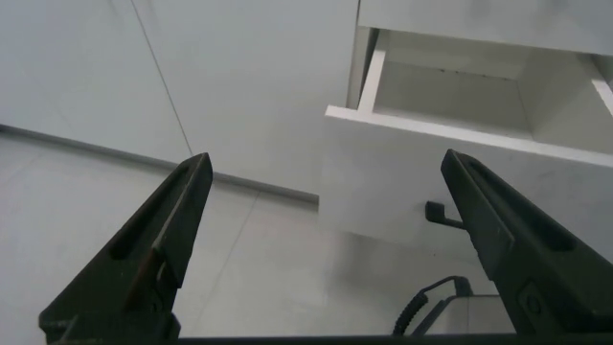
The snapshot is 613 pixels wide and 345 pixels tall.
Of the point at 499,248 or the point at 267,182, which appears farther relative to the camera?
the point at 267,182

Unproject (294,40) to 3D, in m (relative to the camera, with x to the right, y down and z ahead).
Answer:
(-0.015, -0.217, 0.521)

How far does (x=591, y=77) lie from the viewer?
17.62 inches

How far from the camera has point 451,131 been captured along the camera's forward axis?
317mm

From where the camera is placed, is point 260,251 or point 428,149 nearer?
point 428,149

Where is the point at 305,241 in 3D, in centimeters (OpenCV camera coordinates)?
(0.4, 18.0, 83.1)

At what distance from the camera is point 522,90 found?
0.638m

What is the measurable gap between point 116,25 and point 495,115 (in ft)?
2.432

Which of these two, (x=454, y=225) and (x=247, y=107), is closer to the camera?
(x=454, y=225)

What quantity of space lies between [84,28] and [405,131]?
25.62 inches

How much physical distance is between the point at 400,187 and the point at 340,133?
0.345ft

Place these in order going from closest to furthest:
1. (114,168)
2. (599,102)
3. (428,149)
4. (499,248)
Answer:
(499,248) → (428,149) → (599,102) → (114,168)

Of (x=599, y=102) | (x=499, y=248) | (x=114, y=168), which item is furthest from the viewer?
(x=114, y=168)

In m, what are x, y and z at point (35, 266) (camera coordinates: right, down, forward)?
(-0.677, 0.241, 0.794)

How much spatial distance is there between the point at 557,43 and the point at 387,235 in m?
0.346

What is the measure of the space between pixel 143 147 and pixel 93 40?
0.298m

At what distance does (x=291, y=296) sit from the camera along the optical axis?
2.442 ft

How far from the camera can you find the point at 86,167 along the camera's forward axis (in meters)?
1.000

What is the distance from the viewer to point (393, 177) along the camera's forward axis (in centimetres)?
37.2

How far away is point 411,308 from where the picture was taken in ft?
1.919

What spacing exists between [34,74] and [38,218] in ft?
1.320

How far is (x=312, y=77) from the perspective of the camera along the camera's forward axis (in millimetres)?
562

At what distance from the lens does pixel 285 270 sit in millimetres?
784
